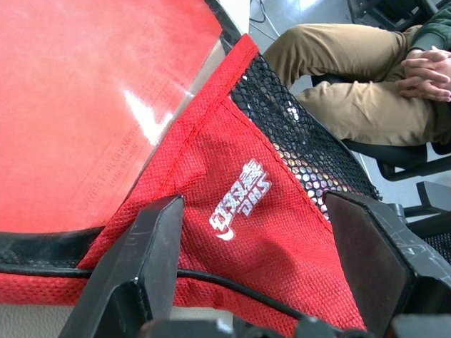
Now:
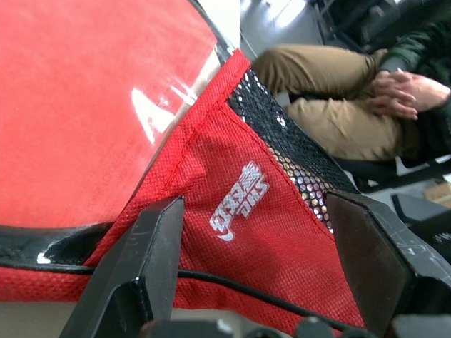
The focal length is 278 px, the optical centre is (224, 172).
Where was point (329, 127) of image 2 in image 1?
[352, 112]
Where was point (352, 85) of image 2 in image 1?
[381, 66]
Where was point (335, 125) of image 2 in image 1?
[359, 109]
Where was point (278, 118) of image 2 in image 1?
moved
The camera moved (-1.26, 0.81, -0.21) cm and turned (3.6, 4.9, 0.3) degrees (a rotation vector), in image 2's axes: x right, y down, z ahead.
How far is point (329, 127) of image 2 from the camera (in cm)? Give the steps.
Match in image 1: (352, 112)
Lens distortion: small
Corrected for the turn = (352, 112) rotated by (-3.6, -4.9, -0.3) degrees = (323, 131)
Shift in x = 323 - 329 = -6 px, too small to triangulate
Estimated depth ≈ 66.7 cm
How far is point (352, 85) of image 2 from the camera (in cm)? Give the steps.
Match in image 1: (381, 66)
Lens distortion: small
Corrected for the turn = (381, 66) rotated by (-3.6, -4.9, -0.3) degrees = (348, 89)
Shift in x = 348 - 352 = -4 px, too small to triangulate
Estimated depth ≈ 78.9 cm
